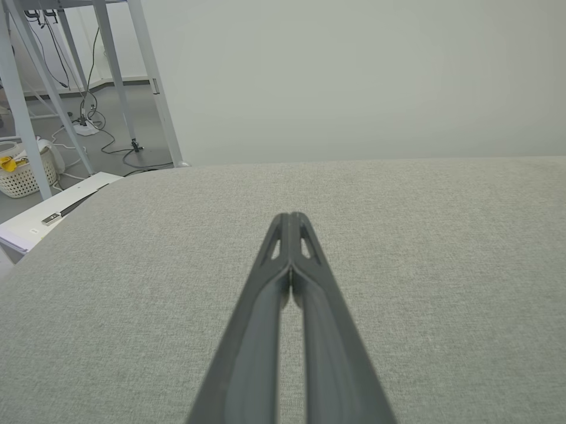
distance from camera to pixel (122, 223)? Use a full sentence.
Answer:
The range from the camera to pixel (122, 223) is 328 mm.
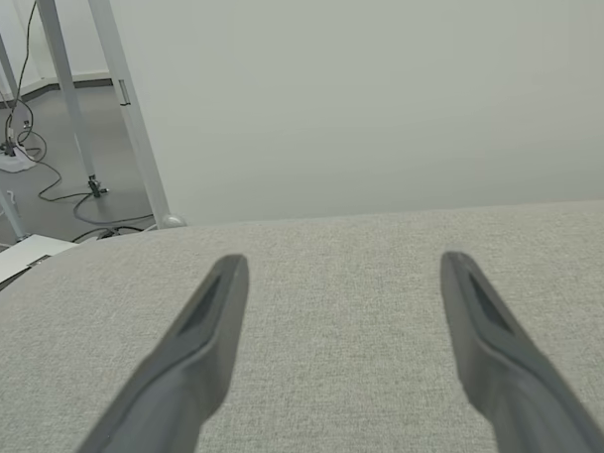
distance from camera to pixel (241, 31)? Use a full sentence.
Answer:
The range from the camera to pixel (241, 31) is 568 mm.
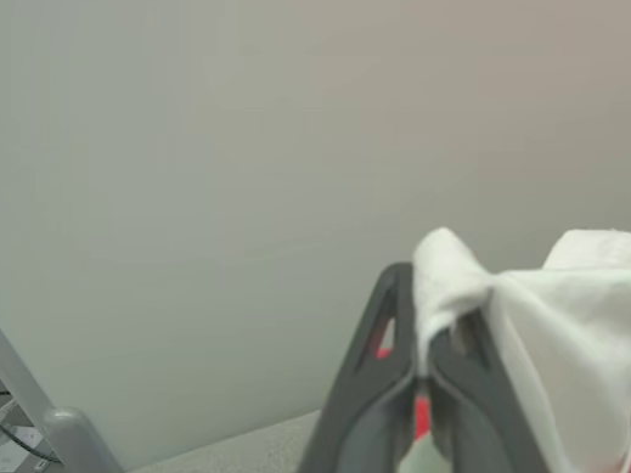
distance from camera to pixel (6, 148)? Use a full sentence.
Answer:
The range from the camera to pixel (6, 148) is 446 mm.
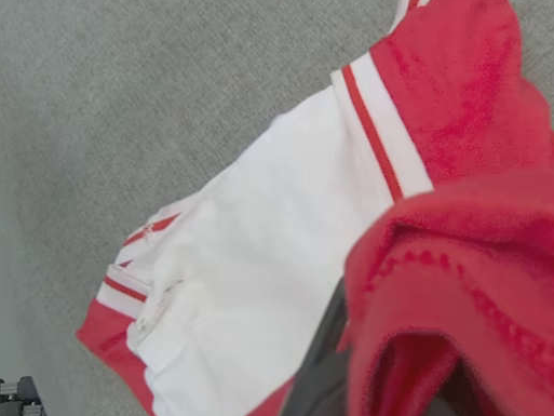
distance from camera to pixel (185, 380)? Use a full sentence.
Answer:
The range from the camera to pixel (185, 380) is 165 mm.
